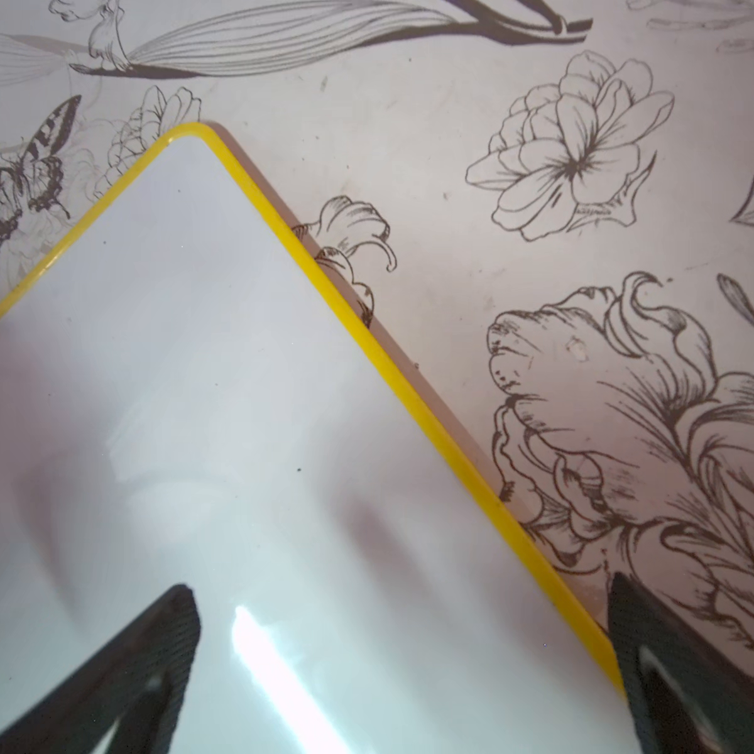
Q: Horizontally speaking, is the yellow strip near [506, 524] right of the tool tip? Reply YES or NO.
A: YES.
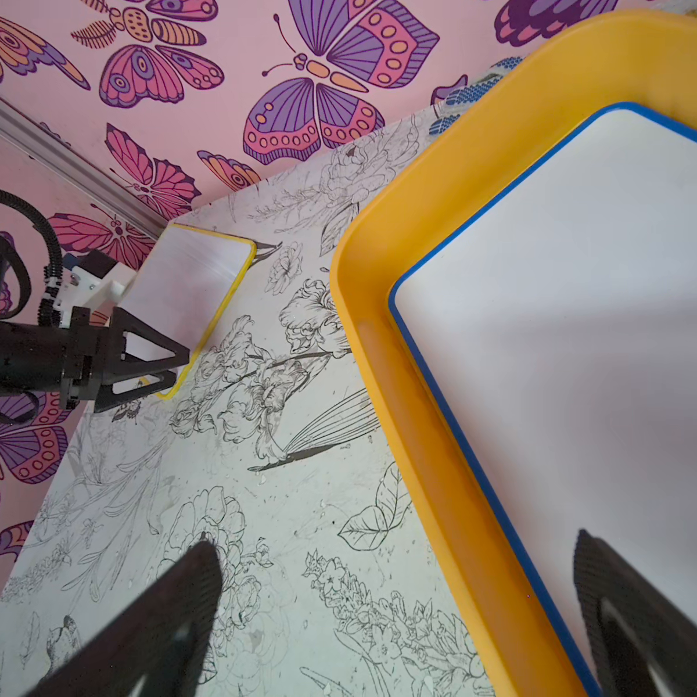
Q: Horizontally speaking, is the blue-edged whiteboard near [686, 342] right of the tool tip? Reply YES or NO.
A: YES.
